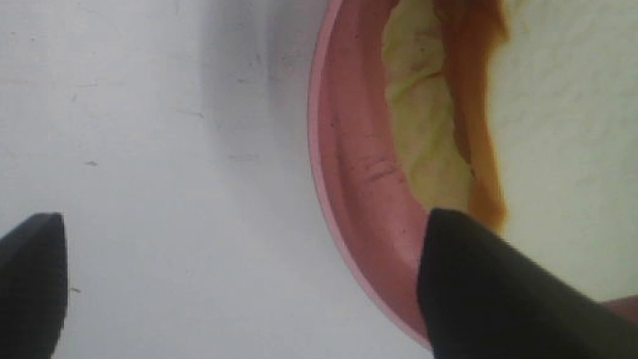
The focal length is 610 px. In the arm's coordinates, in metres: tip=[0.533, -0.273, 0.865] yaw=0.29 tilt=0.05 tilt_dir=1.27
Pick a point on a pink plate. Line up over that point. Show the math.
Pink plate: pixel (344, 133)
Where the gripper would land: (231, 86)
Offset right in the image ≈ 0.040 m
Offset up in the image ≈ -0.014 m
Image right, in the arm's axes = (cos(yaw), sin(yaw)) = (cos(0.29), sin(0.29)) = (0.958, 0.286)
Image up, in the arm's axes = (-sin(yaw), cos(yaw)) = (-0.286, 0.958)
Move = offset right × image right + offset up × image up = 0.040 × (0.958, 0.286) + (-0.014) × (-0.286, 0.958) = (0.042, -0.002) m
New position = tip + move = (0.533, -0.273) + (0.042, -0.002) = (0.575, -0.275) m
Length of the move = √(0.042² + (-0.002)²) = 0.042 m
Lined up already (within 0.02 m)? 0.042 ≥ 0.02, so no
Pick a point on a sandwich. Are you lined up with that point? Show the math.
Sandwich: pixel (552, 70)
Where the gripper would land: (231, 86)
Offset right in the image ≈ 0.088 m
Offset up in the image ≈ 0.021 m
Image right, in the arm's axes = (cos(yaw), sin(yaw)) = (cos(0.29), sin(0.29)) = (0.958, 0.286)
Image up, in the arm's axes = (-sin(yaw), cos(yaw)) = (-0.286, 0.958)
Move = offset right × image right + offset up × image up = 0.088 × (0.958, 0.286) + 0.021 × (-0.286, 0.958) = (0.078, 0.045) m
New position = tip + move = (0.533, -0.273) + (0.078, 0.045) = (0.611, -0.228) m
Length of the move = √(0.078² + 0.045²) = 0.090 m
Lined up (within 0.02 m)? 0.090 ≥ 0.02, so no
